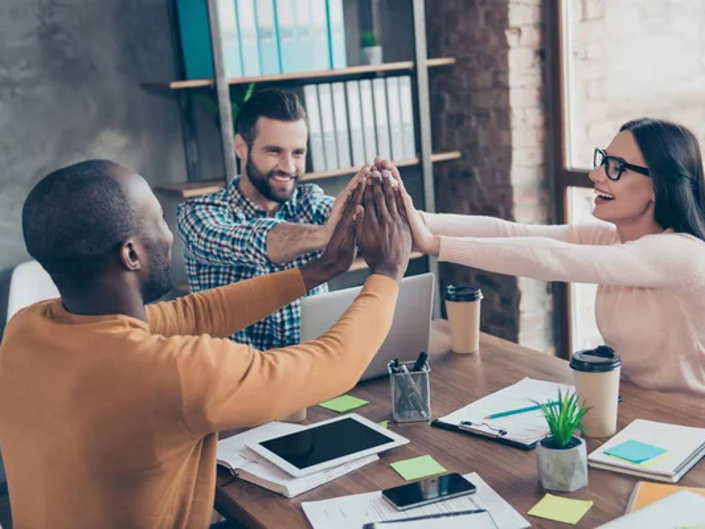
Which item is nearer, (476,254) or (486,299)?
(476,254)

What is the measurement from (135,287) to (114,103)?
2181mm

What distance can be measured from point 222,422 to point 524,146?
260 cm

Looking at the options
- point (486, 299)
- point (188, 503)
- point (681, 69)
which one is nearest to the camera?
point (188, 503)

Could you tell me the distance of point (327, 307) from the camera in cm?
193

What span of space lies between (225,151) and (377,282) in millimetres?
1767

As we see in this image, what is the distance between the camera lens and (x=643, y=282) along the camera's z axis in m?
1.94

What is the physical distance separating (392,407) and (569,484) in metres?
0.53

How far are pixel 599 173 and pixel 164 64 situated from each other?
6.54ft

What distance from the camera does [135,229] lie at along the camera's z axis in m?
1.36

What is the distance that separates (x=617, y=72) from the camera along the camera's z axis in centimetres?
337

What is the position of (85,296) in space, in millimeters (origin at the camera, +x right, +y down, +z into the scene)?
(-425, 52, 1346)

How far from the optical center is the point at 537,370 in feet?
6.52

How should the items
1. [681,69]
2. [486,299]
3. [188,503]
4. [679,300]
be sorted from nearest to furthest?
[188,503] → [679,300] → [681,69] → [486,299]

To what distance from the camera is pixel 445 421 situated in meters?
1.72

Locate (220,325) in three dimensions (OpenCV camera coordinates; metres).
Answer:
(-0.28, 0.13, 1.77)

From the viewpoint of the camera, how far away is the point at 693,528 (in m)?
1.19

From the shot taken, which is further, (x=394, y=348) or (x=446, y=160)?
(x=446, y=160)

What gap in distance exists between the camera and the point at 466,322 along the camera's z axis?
2150 mm

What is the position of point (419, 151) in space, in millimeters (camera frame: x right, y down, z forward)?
(295, -494, 3671)

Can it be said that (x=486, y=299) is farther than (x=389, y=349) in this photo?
Yes

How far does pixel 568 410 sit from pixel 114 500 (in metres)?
0.75

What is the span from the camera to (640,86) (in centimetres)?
328
